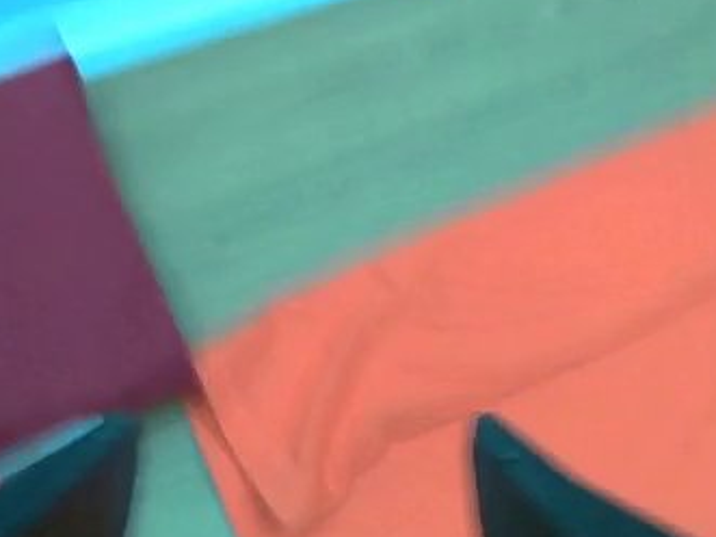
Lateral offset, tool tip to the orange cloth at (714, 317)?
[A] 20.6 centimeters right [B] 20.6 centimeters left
A

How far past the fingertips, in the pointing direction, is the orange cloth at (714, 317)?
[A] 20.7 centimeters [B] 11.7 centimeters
A

